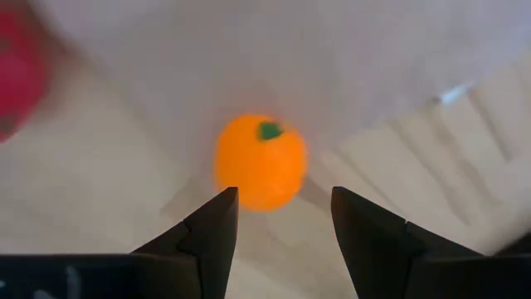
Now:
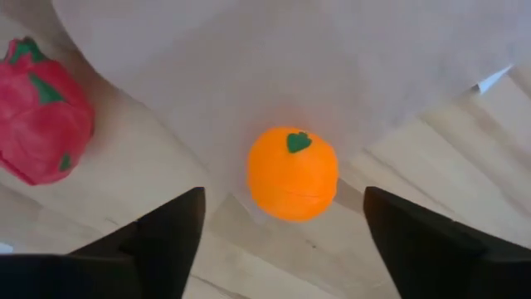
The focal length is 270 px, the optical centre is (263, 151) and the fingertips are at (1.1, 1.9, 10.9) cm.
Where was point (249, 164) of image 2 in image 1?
[216, 149]
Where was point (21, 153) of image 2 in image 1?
out of view
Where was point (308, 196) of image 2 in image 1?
[273, 187]
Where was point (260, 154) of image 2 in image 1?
[228, 140]
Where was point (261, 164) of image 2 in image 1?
[229, 150]
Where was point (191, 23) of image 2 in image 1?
out of view
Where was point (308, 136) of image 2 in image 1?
[279, 126]
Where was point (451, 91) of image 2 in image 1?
[418, 102]
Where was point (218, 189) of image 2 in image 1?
[181, 172]
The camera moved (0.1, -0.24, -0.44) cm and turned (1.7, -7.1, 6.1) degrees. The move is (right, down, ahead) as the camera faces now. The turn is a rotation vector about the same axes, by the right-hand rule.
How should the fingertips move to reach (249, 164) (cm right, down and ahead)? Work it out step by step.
Same point in image 1: (216, 149)
Lens distortion: small
Corrected for the turn = (216, 149) rotated by (-1.7, 7.1, -6.1) degrees = (250, 160)
Disparity in y = 160 − 164 = -4 px, too small to triangulate
Depth by eye ≈ 15.8 cm
Right of the camera = (x − centre x) × depth / focal length = (249 − 263) × 15.8 / 270 = -0.8 cm
Down from the camera = (y − centre y) × depth / focal length = (164 − 151) × 15.8 / 270 = 0.8 cm
Offset = (right, down, depth) − fingertips = (-0.8, 0.8, 15.8) − (1.1, 1.9, 10.9) = (-1.9, -1.1, 4.9) cm
Between the fingers? no
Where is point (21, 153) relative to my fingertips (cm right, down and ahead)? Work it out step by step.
Same point in image 1: out of view, so can't triangulate
Depth by eye ≈ 13.0 cm
Right of the camera = (x − centre x) × depth / focal length = (21 − 263) × 13.0 / 270 = -11.7 cm
Down from the camera = (y − centre y) × depth / focal length = (153 − 151) × 13.0 / 270 = 0.1 cm
Offset = (right, down, depth) − fingertips = (-11.7, 0.1, 13.0) − (1.1, 1.9, 10.9) = (-12.8, -1.8, 2.1) cm
Between the fingers? no
